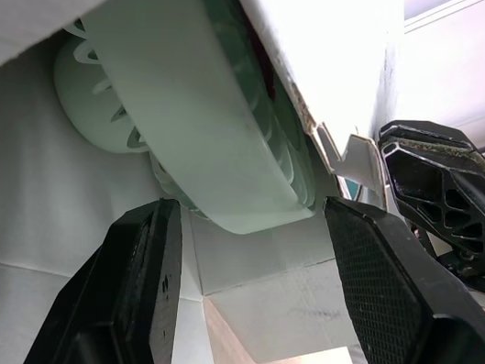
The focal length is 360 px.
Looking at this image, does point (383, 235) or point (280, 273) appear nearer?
point (383, 235)

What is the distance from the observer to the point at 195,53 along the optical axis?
66 mm

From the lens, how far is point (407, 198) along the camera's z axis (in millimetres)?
130

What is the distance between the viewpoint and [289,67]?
2.55 inches

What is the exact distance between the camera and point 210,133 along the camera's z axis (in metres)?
0.075

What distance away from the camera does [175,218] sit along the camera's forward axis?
0.285 ft

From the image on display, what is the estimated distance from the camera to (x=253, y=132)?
7.5cm

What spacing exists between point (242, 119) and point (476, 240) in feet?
0.350

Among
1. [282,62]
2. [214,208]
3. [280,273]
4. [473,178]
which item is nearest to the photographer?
[282,62]

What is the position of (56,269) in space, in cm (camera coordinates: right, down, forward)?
(-4.9, 2.3, 9.3)

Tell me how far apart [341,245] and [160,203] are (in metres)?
0.045

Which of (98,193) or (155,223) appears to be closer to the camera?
(155,223)

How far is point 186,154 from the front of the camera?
0.262ft

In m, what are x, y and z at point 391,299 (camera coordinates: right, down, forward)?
(0.027, 0.021, 0.065)

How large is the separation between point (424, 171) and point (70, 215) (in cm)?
11.4

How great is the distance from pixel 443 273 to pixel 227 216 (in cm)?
5.4

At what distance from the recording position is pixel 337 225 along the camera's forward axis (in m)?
0.091

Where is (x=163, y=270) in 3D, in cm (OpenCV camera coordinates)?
(-1.5, 1.7, 6.9)

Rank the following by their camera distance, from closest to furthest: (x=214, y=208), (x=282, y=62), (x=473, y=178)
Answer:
1. (x=282, y=62)
2. (x=214, y=208)
3. (x=473, y=178)

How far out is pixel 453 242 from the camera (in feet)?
0.436

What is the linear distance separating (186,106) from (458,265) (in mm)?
129
